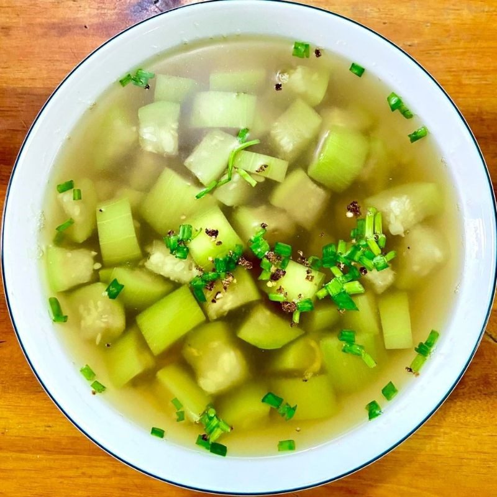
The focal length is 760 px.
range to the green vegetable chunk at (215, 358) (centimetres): 33.8
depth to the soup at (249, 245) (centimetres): 33.3
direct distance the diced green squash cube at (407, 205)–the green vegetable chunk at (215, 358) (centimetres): 10.9
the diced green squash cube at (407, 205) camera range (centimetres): 34.0
